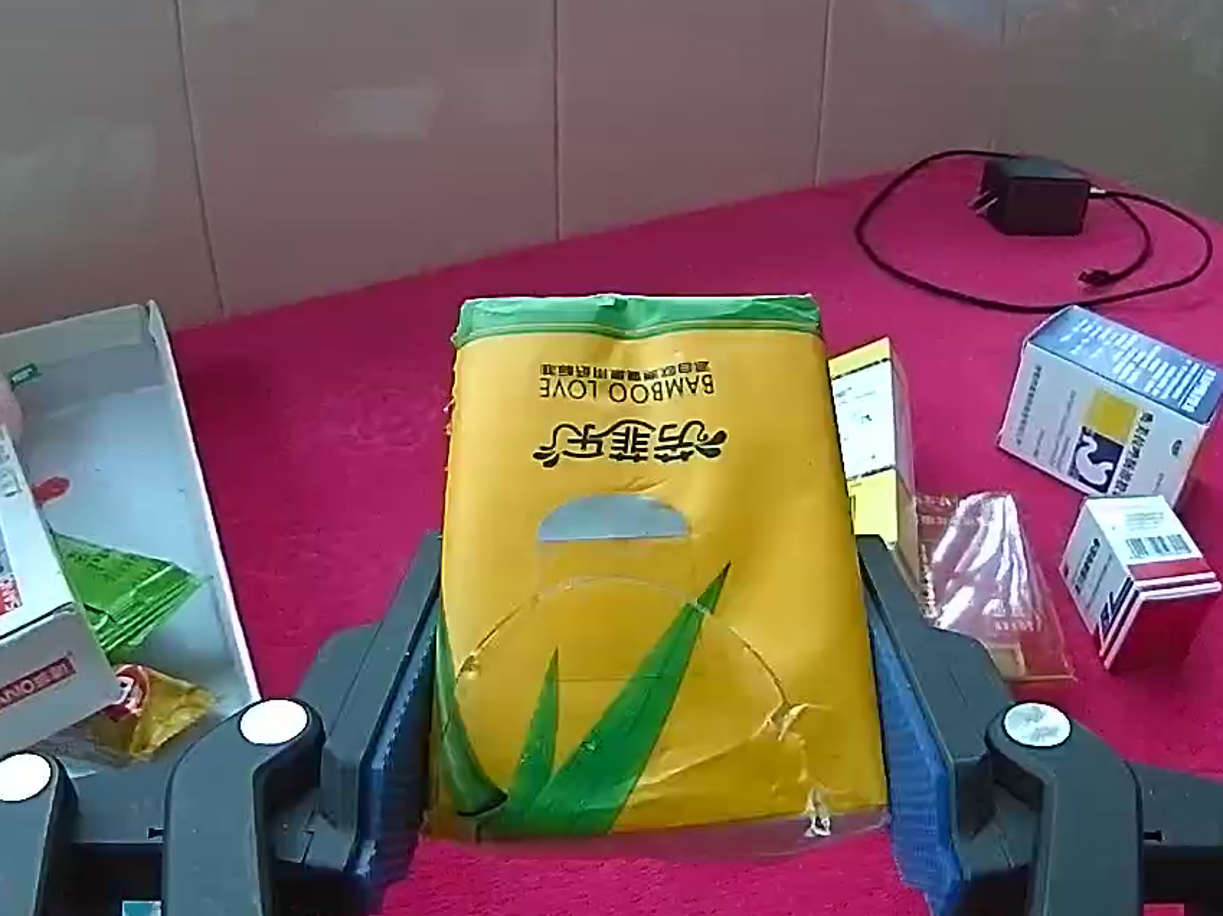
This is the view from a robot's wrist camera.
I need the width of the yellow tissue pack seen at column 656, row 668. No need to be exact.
5 centimetres

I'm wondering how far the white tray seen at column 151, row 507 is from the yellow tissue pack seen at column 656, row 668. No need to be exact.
27 centimetres

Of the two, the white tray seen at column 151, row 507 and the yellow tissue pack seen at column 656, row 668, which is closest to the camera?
the yellow tissue pack

